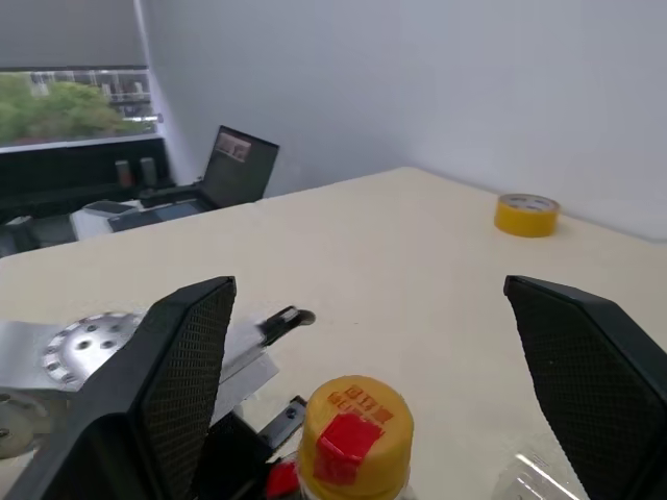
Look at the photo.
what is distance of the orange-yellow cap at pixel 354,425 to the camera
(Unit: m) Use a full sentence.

From where the picture was taken, the orange-yellow cap at pixel 354,425 is about 0.115 m away.

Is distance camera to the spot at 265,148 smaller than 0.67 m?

No.

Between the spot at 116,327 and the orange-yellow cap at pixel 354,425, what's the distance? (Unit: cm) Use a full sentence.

The straight-line distance between the spot at 116,327 and the orange-yellow cap at pixel 354,425 is 15.3 cm.

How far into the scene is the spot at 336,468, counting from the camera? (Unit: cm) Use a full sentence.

In camera coordinates, the spot at 336,468 has a depth of 11.1 cm.

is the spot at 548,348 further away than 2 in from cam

Yes.

